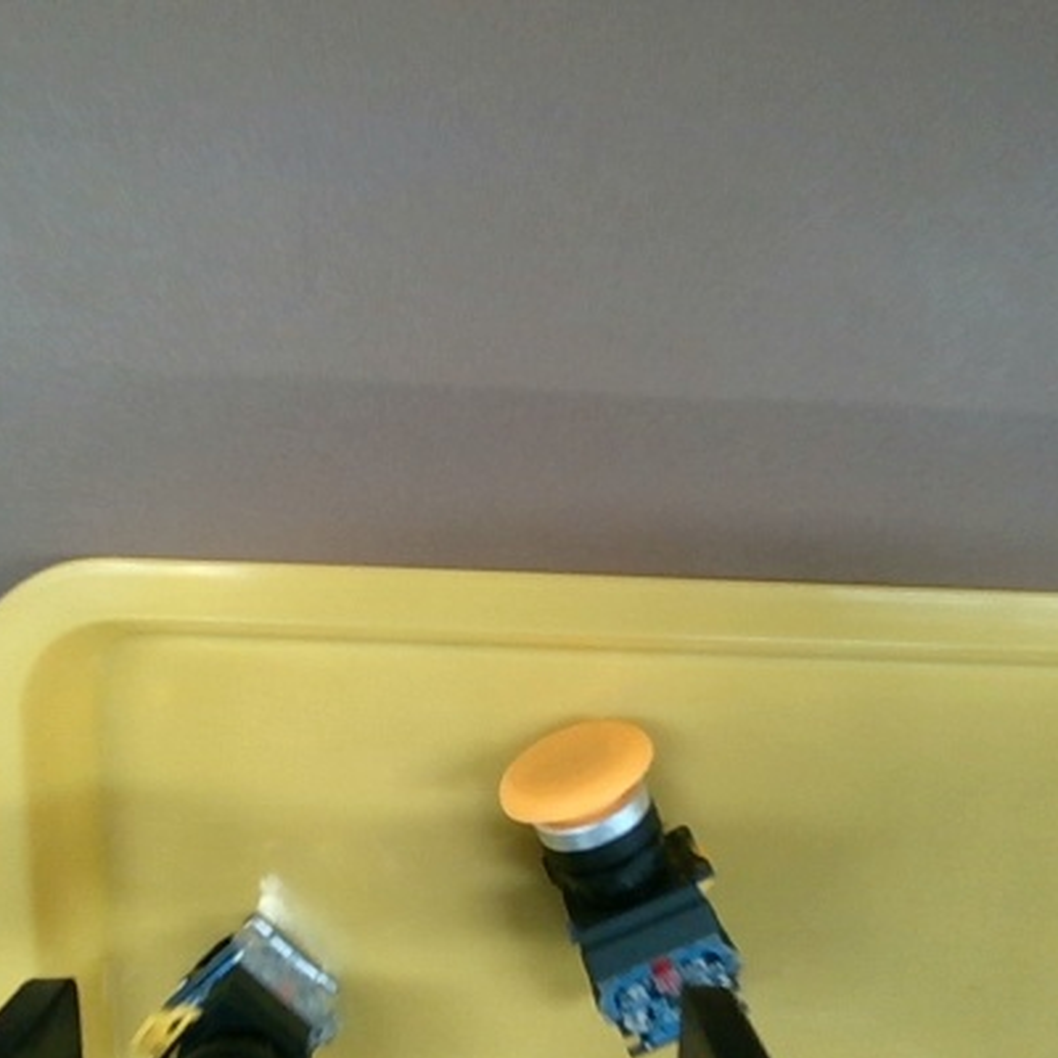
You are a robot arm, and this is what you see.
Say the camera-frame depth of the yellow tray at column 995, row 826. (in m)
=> 0.276 m.
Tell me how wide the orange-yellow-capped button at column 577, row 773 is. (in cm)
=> 4.0 cm.
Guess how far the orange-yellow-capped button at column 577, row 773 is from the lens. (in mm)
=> 253 mm.
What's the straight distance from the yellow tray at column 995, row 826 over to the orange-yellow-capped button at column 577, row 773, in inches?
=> 4.7 in.
